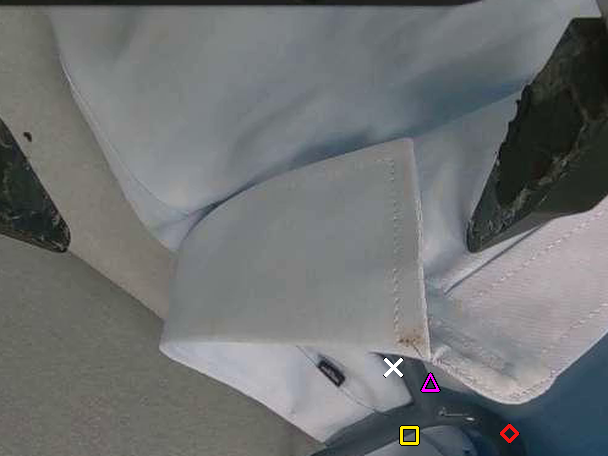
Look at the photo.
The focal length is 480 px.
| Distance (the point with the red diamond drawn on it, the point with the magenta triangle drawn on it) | 3.6 centimetres |
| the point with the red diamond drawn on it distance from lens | 16.8 centimetres |
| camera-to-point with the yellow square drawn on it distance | 18.4 centimetres |
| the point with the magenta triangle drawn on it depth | 16.6 centimetres |
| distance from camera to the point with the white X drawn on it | 16.7 centimetres |
